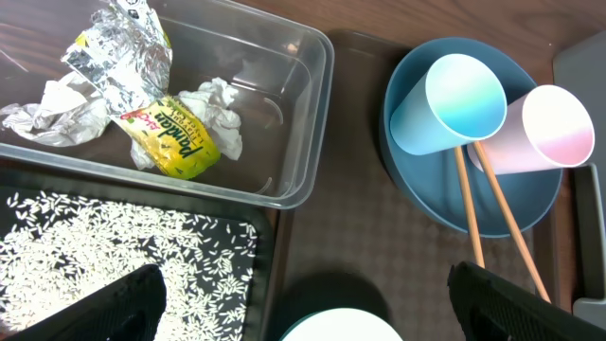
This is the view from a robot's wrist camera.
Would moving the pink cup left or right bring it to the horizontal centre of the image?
left
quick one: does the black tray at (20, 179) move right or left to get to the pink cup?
right
